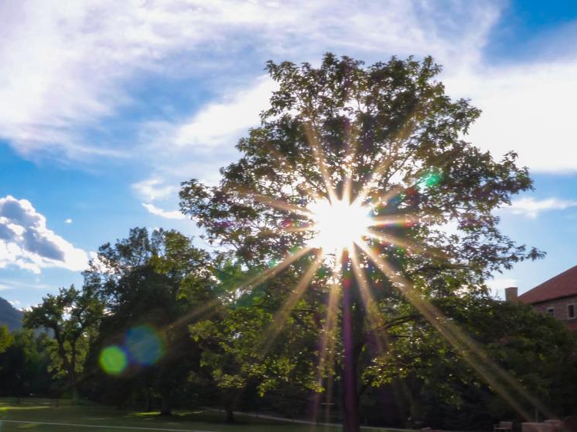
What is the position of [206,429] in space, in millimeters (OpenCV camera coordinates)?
(-4706, 12219, 46734)

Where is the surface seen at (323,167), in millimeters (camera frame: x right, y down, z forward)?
(908, -1293, 22095)

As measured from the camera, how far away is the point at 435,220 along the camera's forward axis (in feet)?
72.5

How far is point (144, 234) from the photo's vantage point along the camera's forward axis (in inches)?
3036

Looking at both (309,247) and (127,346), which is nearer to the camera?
(309,247)

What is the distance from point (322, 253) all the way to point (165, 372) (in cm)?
4403

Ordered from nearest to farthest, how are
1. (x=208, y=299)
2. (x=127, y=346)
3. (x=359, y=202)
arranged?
(x=359, y=202), (x=208, y=299), (x=127, y=346)

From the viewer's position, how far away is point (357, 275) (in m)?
21.7

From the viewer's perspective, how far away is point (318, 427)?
54.4m

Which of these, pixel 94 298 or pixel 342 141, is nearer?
pixel 342 141

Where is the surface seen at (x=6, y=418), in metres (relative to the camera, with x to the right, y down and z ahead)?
(-18.80, 13.56, 53.35)

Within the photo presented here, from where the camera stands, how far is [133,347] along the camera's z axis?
213 feet

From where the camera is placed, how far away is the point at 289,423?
64552mm

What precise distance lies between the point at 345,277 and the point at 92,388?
54.9m

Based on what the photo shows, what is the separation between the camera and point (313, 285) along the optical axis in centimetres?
2313

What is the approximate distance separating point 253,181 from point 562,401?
40994 mm

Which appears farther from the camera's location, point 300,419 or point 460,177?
point 300,419

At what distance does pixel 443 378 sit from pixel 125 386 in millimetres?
44471

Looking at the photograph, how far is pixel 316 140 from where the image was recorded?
22282 millimetres

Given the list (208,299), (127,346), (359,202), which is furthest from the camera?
(127,346)

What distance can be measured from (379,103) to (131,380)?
154 feet

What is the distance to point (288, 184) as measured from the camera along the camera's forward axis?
75.9 ft

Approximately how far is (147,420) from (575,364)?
29.6m
